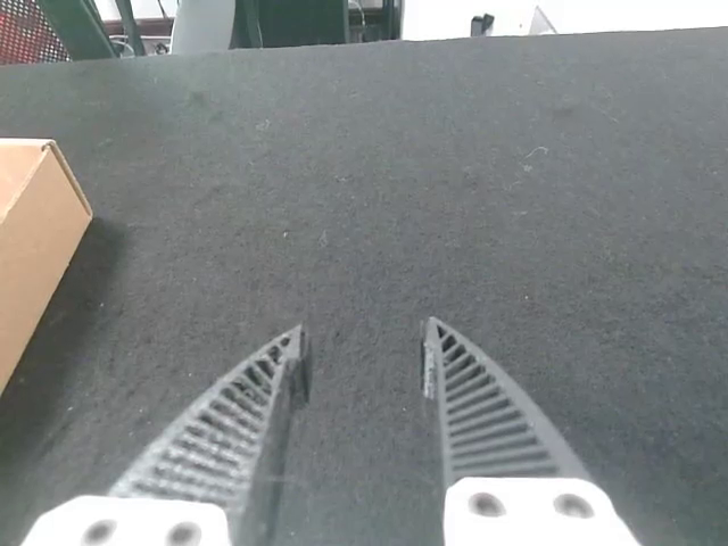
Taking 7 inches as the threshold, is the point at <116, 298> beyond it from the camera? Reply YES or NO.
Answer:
YES.
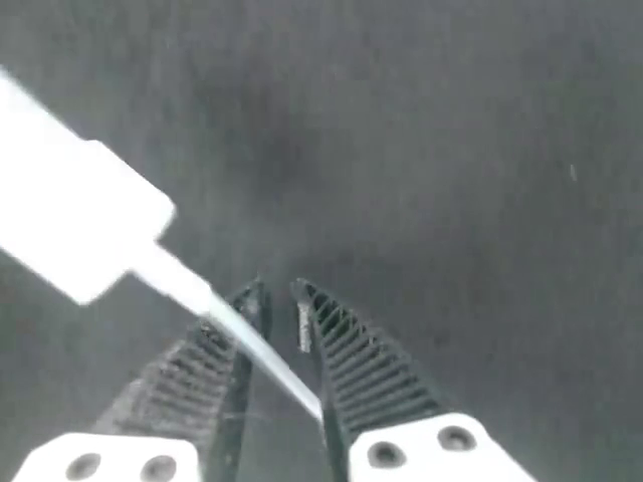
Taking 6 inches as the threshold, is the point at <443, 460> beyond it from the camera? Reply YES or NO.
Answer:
NO.
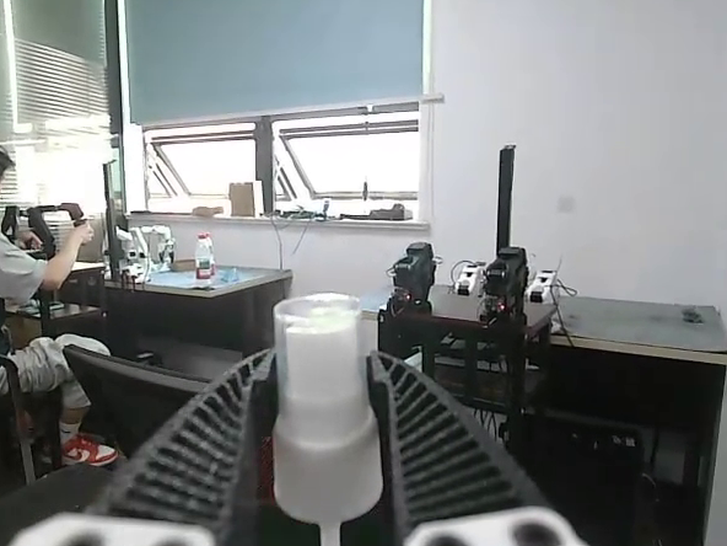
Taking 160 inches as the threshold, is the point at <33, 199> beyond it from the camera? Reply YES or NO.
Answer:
NO.
